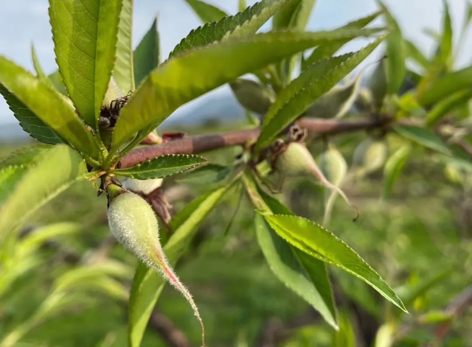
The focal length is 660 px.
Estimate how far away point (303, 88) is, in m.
0.193
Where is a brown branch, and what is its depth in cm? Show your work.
Location: (237, 140)
Edge pixels: (122, 160), (381, 122)
Apparent span = sqrt((381 - 122)**2 + (160 - 122)**2) = 262 px
Real span ~ 8.8 cm
Depth = focal length * real span / apparent span = 660 * 8.8 / 262 = 22.2 cm
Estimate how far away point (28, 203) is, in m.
0.143
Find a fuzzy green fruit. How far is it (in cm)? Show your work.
Location: (304, 167)
Edge pixels: (282, 152), (358, 211)
Apparent span = sqrt((358 - 282)**2 + (211 - 152)**2) = 96 px
Real span ~ 3.2 cm
Depth = focal length * real span / apparent span = 660 * 3.2 / 96 = 22.0 cm
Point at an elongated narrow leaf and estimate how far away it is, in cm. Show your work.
Location: (209, 74)
Edge pixels: (116, 123), (369, 32)
Apparent span = sqrt((369 - 116)**2 + (123 - 32)**2) = 269 px
Real span ~ 5.9 cm
Depth = focal length * real span / apparent span = 660 * 5.9 / 269 = 14.5 cm
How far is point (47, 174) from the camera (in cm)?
14.8
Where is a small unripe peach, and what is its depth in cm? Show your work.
Location: (142, 185)
Edge pixels: (123, 186), (161, 184)
Apparent span = sqrt((161 - 123)**2 + (186 - 184)**2) = 38 px
Real span ~ 1.2 cm
Depth = focal length * real span / apparent span = 660 * 1.2 / 38 = 20.8 cm
